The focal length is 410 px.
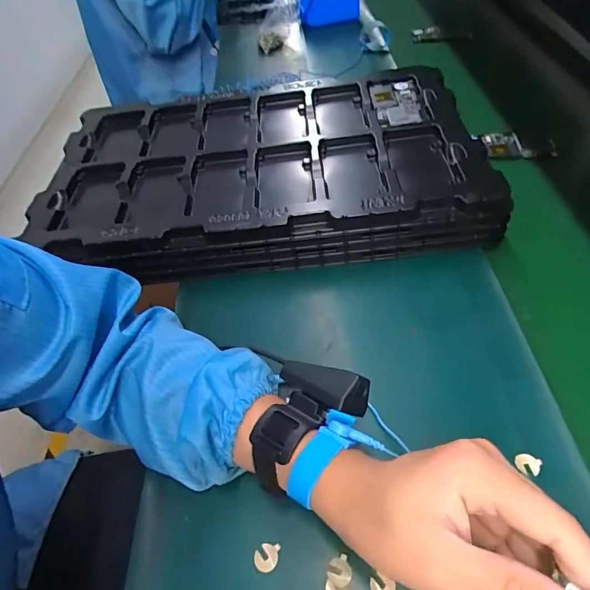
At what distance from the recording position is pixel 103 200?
1.822ft

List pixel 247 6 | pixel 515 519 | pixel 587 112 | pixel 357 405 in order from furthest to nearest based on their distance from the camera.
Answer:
1. pixel 247 6
2. pixel 587 112
3. pixel 357 405
4. pixel 515 519

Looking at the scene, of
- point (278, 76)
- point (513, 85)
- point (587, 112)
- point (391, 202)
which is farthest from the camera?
point (278, 76)

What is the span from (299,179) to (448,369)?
0.293 m

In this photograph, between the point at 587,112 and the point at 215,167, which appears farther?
the point at 587,112

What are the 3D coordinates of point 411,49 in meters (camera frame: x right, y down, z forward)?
(0.240, -0.508, 0.855)

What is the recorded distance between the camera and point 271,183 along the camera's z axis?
1.745ft

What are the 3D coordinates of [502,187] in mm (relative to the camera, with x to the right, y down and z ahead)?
(218, -113, 436)

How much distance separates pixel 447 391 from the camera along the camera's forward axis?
0.386 m

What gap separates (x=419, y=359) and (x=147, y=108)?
0.529m

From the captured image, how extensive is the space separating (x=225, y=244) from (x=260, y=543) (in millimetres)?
289

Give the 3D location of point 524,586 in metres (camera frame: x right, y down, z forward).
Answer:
(0.102, 0.129, 0.184)

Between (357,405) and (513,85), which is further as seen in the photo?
(513,85)

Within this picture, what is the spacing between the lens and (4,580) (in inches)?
12.77

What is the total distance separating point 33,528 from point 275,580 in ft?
1.010

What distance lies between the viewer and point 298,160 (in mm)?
548

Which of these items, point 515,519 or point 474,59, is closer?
point 515,519

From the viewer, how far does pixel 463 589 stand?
194mm

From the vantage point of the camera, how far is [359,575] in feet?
0.976

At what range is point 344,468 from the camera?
0.860 ft

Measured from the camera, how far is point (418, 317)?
42.3cm

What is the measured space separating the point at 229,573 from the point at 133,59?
1139mm

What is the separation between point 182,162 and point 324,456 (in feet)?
1.395
